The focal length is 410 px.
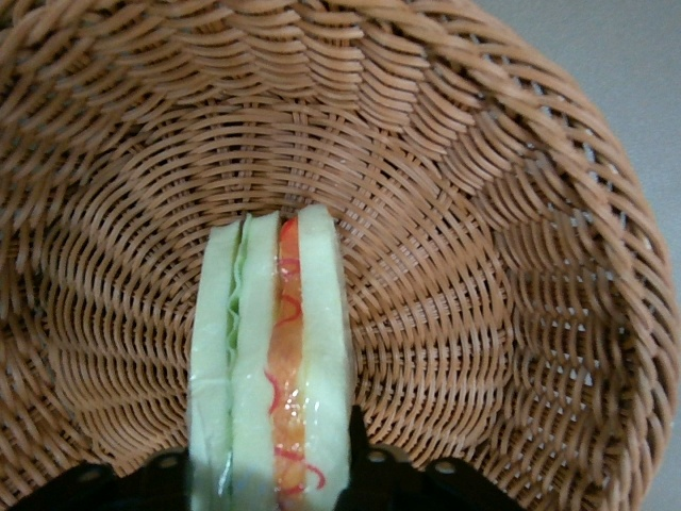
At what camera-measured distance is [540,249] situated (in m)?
0.149

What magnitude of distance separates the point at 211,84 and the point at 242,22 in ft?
0.097

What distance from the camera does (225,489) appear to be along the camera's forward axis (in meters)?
0.105

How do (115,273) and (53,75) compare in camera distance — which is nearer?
(53,75)

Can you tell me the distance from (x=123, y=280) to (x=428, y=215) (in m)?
0.132

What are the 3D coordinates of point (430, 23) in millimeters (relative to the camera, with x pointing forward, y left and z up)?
(112, -24, 64)

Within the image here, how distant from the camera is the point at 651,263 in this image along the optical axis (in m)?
0.124

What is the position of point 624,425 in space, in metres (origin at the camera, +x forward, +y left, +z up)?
(0.141, -0.097, -0.057)

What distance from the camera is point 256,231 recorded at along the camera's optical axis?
0.140m

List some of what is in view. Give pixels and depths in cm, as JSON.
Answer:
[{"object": "sandwich", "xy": [271, 351], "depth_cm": 11.7}, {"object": "woven basket", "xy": [479, 266], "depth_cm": 16.8}]

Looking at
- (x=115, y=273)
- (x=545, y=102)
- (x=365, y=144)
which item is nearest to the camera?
(x=545, y=102)

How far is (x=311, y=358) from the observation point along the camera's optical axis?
4.59 inches

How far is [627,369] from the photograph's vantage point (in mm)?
137

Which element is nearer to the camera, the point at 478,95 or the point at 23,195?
the point at 478,95

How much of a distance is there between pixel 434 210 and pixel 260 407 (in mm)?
97

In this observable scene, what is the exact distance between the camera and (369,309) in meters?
0.174

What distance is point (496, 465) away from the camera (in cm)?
18.3

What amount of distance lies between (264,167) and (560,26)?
0.126 m
